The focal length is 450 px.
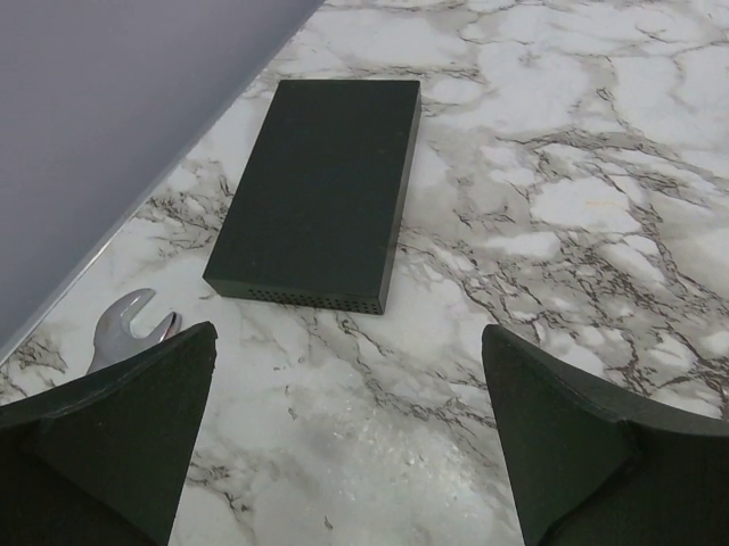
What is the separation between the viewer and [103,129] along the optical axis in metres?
0.313

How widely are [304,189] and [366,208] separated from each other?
0.133 feet

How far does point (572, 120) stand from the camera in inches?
11.42

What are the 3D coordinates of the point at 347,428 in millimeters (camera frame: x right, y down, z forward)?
(-10, 74, 219)

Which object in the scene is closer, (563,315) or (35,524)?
(35,524)

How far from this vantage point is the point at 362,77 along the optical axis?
339 mm

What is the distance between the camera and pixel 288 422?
22.5 centimetres

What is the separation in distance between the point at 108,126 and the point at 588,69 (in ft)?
1.120

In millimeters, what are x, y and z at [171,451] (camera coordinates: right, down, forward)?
(-51, 45, 115)

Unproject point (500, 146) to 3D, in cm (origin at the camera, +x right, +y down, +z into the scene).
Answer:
(8.6, -8.6, 28.9)

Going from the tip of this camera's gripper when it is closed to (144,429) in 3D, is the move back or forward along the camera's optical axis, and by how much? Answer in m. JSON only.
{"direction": "back", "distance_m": 0.048}

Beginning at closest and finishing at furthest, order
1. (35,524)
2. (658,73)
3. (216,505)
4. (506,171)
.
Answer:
(35,524) → (216,505) → (506,171) → (658,73)

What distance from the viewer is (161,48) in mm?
328

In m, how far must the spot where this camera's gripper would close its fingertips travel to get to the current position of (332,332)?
0.097

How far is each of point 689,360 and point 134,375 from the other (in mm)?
235

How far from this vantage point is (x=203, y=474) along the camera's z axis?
21.9 centimetres

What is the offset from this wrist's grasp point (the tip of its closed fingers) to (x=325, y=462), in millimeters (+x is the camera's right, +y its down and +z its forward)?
(-14, 69, 64)

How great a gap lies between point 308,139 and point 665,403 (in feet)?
0.786

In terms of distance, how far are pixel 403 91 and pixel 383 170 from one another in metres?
0.066

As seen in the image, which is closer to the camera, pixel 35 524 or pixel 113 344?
pixel 35 524

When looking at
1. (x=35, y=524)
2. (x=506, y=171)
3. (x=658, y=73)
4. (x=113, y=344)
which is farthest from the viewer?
(x=658, y=73)

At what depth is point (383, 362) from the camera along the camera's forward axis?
232 mm

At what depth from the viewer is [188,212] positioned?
0.300 metres

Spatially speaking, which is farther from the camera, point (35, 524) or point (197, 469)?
point (197, 469)

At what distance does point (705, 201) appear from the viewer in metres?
0.248

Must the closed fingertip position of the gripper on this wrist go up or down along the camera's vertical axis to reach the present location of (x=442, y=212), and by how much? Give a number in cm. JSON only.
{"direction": "up", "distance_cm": 5.9}

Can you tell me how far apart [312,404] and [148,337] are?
0.104 meters
